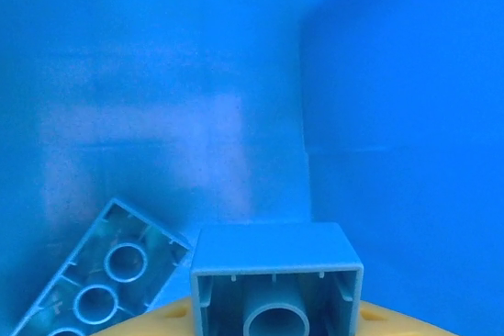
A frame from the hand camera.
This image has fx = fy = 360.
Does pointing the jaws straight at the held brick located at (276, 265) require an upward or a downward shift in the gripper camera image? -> Up.
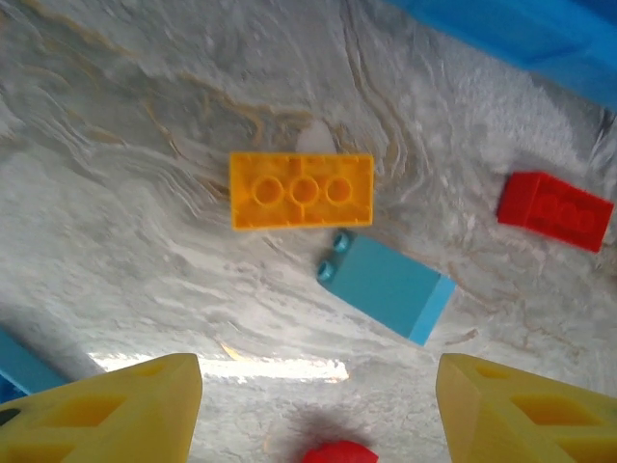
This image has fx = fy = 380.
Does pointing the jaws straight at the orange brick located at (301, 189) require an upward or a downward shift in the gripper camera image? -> Up.
